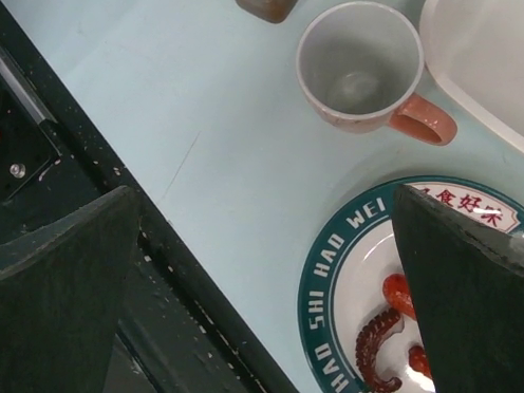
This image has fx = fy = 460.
(1) Which side edge, right or left, could the pink-handled mug near x=359, y=54 reach only after the longer sideways trip?
[A] right [B] left
Solution: B
(2) To reach the pink-handled mug near x=359, y=54 from the image centre, should the gripper move towards or away from the image's right edge?
[A] towards [B] away from
Solution: A
